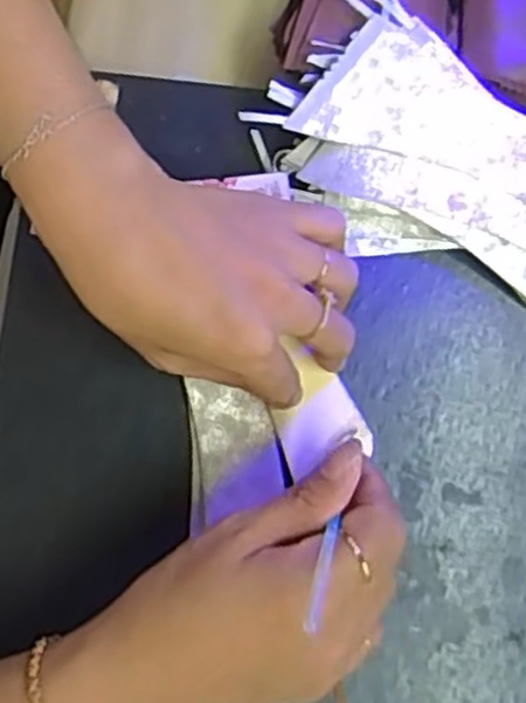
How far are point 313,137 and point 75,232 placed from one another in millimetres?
126

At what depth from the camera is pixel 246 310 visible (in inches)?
12.32

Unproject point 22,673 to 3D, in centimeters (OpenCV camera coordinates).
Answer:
(-8.9, 11.5, 33.2)

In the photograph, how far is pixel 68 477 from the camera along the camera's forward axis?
15.40 inches

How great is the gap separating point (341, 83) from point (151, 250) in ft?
0.406

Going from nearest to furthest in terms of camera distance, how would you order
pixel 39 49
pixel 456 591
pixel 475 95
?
1. pixel 39 49
2. pixel 475 95
3. pixel 456 591

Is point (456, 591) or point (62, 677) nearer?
point (62, 677)

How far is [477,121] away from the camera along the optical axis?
14.47 inches

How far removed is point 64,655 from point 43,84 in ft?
0.690

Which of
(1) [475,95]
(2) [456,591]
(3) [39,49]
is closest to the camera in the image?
(3) [39,49]

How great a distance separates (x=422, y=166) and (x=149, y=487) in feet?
0.626

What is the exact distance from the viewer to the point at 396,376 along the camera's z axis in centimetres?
40.3

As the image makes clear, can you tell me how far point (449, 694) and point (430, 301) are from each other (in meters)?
0.168

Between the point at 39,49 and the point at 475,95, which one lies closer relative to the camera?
the point at 39,49

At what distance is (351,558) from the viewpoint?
0.318 meters

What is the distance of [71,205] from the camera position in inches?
11.96

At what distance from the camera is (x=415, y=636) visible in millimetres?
400

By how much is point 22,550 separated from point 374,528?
0.558ft

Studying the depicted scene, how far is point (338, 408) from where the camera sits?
0.394 metres

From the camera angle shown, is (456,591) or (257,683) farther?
(456,591)

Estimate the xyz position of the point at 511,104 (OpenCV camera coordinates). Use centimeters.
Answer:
(11.3, -11.3, 37.0)

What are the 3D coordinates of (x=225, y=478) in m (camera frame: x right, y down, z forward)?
(-0.018, 0.054, 0.390)

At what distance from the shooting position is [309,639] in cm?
31.1
